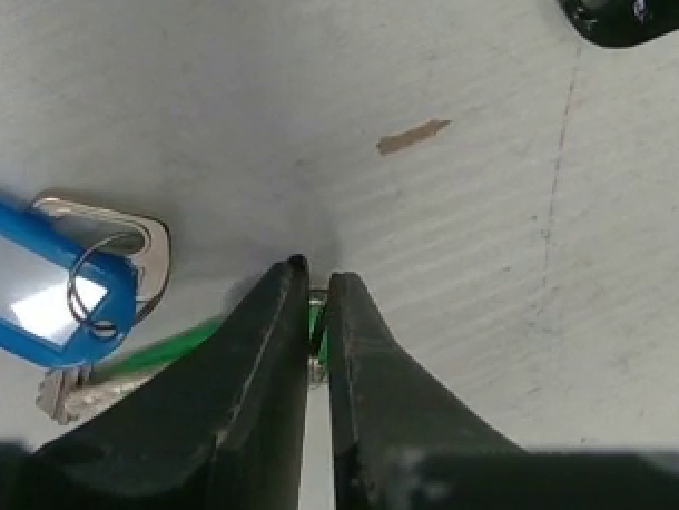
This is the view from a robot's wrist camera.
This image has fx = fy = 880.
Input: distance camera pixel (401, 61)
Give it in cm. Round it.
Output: 13
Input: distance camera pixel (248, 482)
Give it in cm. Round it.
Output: 7
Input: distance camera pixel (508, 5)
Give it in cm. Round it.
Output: 13
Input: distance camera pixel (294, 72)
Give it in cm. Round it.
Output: 13
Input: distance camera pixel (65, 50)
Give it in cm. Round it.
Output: 12
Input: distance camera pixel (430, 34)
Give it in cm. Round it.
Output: 13
